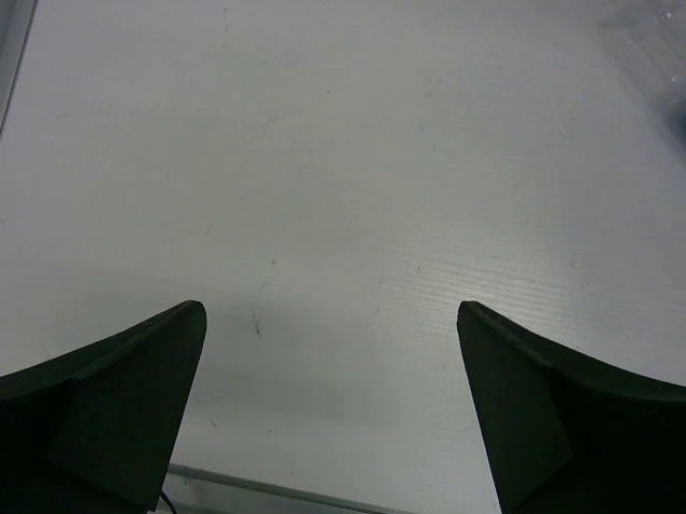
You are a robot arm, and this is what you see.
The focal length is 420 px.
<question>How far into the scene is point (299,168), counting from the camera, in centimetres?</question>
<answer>35.5</answer>
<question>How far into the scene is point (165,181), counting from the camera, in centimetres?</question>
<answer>36.0</answer>
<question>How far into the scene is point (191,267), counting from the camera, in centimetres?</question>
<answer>34.8</answer>
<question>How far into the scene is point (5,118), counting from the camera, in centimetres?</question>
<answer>38.0</answer>
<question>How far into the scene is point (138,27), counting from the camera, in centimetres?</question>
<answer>38.6</answer>
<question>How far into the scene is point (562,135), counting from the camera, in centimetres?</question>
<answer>34.7</answer>
